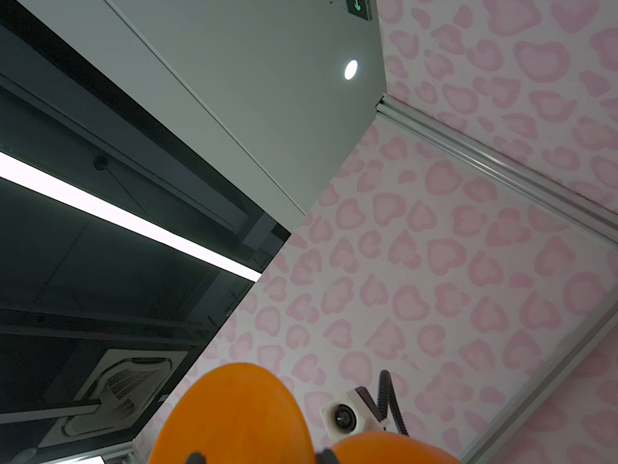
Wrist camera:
Input: Could you estimate how far the point at column 499, row 132 is from the camera? Measure in millimetres. Tell me briefly.
Output: It's 718 mm away.
Input: 1400 mm — is the point at column 399, row 375 closer than that to the camera? Answer yes or no.
Output: yes
Input: Can you tell me whether the point at column 603, row 277 or the point at column 419, row 135 is closer to the camera? Tell me briefly.
Output: The point at column 603, row 277 is closer.
Input: the point at column 90, row 254 vs the point at column 290, row 269, which is further away
Tell me briefly.
Output: The point at column 90, row 254 is more distant.
